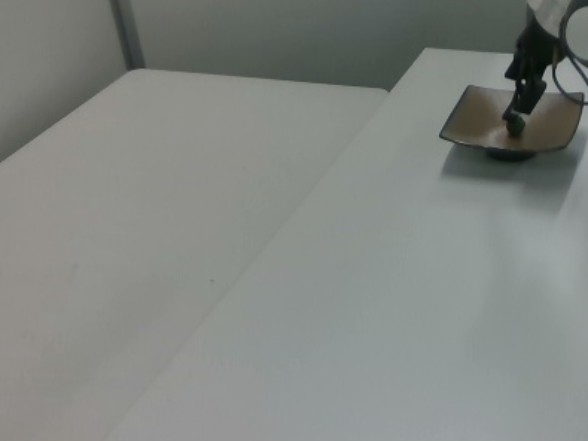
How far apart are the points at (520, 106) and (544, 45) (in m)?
0.10
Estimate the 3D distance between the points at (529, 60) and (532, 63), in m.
0.02
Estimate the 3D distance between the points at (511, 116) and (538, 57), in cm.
11.2
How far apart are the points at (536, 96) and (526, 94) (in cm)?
1.6
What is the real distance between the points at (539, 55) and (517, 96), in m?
0.07
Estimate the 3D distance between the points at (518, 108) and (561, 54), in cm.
9.9
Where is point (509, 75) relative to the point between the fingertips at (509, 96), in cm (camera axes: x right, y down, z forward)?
0.3, -3.8, 2.0
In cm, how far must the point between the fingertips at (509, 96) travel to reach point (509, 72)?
4.4
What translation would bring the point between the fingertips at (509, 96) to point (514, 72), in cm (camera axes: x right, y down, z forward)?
0.9, -4.1, 1.4
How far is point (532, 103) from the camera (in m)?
1.36
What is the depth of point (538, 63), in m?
1.34
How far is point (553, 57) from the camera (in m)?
1.33
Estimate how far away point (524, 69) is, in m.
1.37
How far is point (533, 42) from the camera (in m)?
1.32
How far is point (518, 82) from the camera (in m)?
1.37
